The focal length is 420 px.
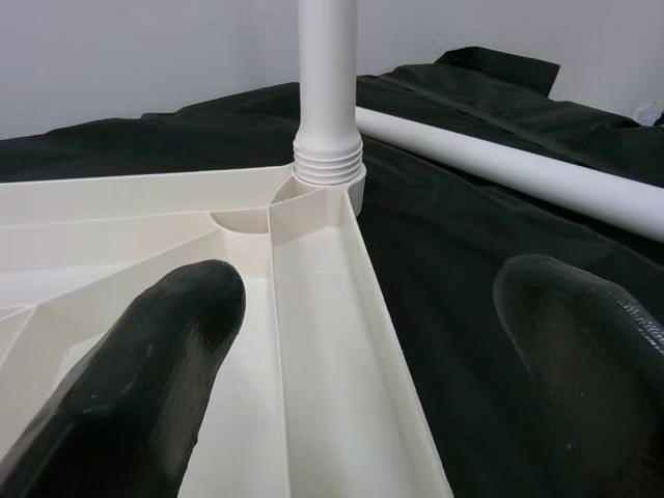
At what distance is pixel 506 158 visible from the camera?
330 millimetres

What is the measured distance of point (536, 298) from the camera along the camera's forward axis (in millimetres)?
85

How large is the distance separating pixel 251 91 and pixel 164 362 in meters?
0.494

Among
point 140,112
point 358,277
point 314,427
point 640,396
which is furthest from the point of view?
point 140,112

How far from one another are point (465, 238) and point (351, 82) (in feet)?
0.439

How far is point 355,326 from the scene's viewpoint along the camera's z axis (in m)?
0.229

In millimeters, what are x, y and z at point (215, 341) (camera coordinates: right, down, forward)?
(-23, 19, 83)

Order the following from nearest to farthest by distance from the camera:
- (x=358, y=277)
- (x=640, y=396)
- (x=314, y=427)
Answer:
(x=640, y=396) < (x=314, y=427) < (x=358, y=277)

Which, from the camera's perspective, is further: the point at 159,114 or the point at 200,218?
the point at 159,114

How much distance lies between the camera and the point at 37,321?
20.0 centimetres

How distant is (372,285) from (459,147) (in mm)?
196

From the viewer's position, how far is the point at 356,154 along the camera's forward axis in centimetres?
29.1

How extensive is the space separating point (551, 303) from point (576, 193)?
0.261 m

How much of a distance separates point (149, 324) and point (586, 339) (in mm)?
71

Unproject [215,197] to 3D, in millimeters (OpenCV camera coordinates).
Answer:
(-78, -32, 284)

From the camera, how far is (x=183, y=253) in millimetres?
236

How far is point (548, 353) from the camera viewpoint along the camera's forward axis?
3.23 inches

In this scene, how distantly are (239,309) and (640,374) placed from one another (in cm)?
7.4

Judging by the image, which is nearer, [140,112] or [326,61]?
[326,61]

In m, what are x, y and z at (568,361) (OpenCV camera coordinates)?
(0.042, 0.021, 0.075)

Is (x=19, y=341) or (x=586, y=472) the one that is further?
(x=19, y=341)

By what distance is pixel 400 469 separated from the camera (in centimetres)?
16.6

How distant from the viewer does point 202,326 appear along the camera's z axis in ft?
0.250
